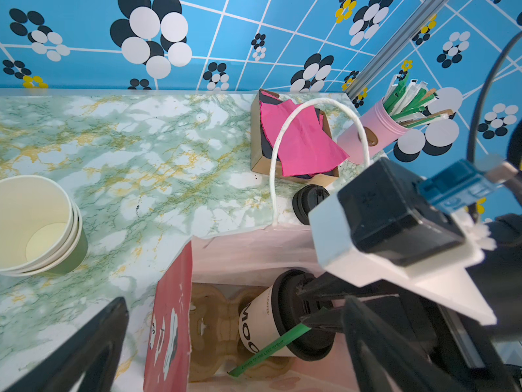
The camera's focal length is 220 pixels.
Subtracting the camera distance of the brown cup carrier at pixel [219, 347] from that of the green straw at pixel [301, 328], is the result negative or positive?
negative

Would the lens need a shorter focus distance for the brown cup carrier at pixel [219, 347] than for the green straw at pixel [301, 328]?
no

If the image were flipped left-to-right, on which side of the green straw at pixel [301, 328] would the brown cup carrier at pixel [219, 347] be, right or left?
right

From the wrist camera's view, which side of the green straw at pixel [301, 328] faces toward the gripper: left or right?
left

